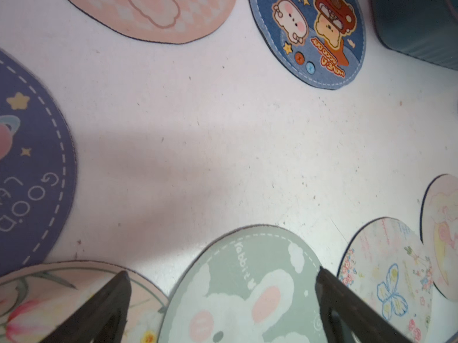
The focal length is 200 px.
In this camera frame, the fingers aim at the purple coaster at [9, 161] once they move up.
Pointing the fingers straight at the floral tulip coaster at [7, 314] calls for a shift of 125 mm to the left and 34 mm down.
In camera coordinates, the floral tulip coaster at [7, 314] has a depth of 115 mm.
